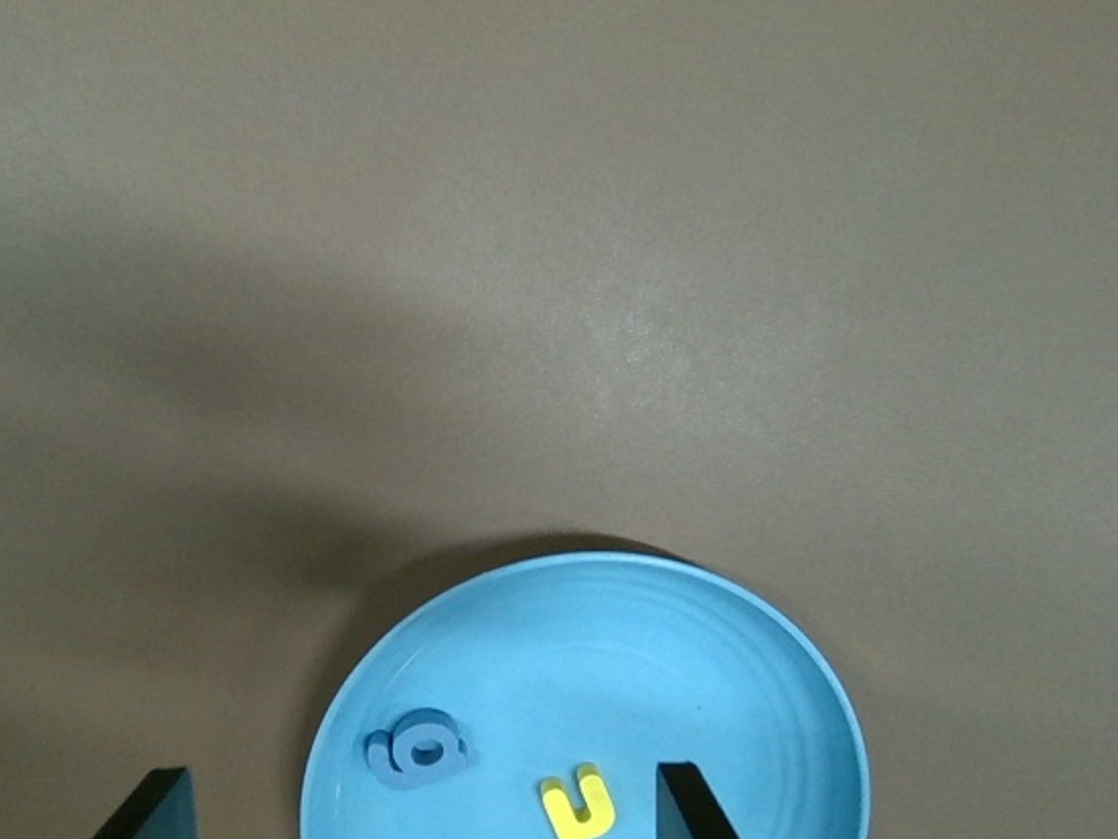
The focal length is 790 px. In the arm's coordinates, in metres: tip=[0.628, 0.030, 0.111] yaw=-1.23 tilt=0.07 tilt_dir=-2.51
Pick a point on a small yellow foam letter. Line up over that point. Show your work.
Small yellow foam letter: pixel (584, 825)
Spot straight below the gripper: (436, 618)
Offset right in the picture ≈ 0.052 m
Offset up in the picture ≈ -0.084 m
Picture right, in the arm's axes = (cos(yaw), sin(yaw)) = (cos(-1.23), sin(-1.23)) = (0.334, -0.942)
Picture up, in the arm's axes = (-sin(yaw), cos(yaw)) = (0.942, 0.334)
Move = offset right · picture right + offset up · picture up = 0.052 · (0.334, -0.942) + (-0.084) · (0.942, 0.334) = (-0.062, -0.077) m
New position = tip + move = (0.628, 0.030) + (-0.062, -0.077) = (0.566, -0.047) m
Distance to move = √((-0.062)² + (-0.077)²) = 0.099 m
Lined up to begin with (within 0.02 m)? 0.099 ≥ 0.02, so no
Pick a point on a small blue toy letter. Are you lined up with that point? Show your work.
Small blue toy letter: pixel (422, 750)
Spot straight below the gripper: (436, 618)
Offset right in the picture ≈ -0.006 m
Offset up in the picture ≈ -0.056 m
Picture right, in the arm's axes = (cos(yaw), sin(yaw)) = (cos(-1.23), sin(-1.23)) = (0.334, -0.942)
Picture up, in the arm's axes = (-sin(yaw), cos(yaw)) = (0.942, 0.334)
Move = offset right · picture right + offset up · picture up = -0.006 · (0.334, -0.942) + (-0.056) · (0.942, 0.334) = (-0.055, -0.013) m
New position = tip + move = (0.628, 0.030) + (-0.055, -0.013) = (0.573, 0.017) m
Distance to move = √((-0.055)² + (-0.013)²) = 0.057 m
Lined up (within 0.02 m)? 0.057 ≥ 0.02, so no
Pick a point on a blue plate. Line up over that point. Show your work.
Blue plate: pixel (624, 663)
Spot straight below the gripper: (436, 618)
Offset right in the picture ≈ 0.067 m
Offset up in the picture ≈ -0.025 m
Picture right, in the arm's axes = (cos(yaw), sin(yaw)) = (cos(-1.23), sin(-1.23)) = (0.334, -0.942)
Picture up, in the arm's axes = (-sin(yaw), cos(yaw)) = (0.942, 0.334)
Move = offset right · picture right + offset up · picture up = 0.067 · (0.334, -0.942) + (-0.025) · (0.942, 0.334) = (-0.001, -0.071) m
New position = tip + move = (0.628, 0.030) + (-0.001, -0.071) = (0.627, -0.041) m
Distance to move = √((-0.001)² + (-0.071)²) = 0.071 m
Lined up to begin with (within 0.02 m)? 0.071 ≥ 0.02, so no
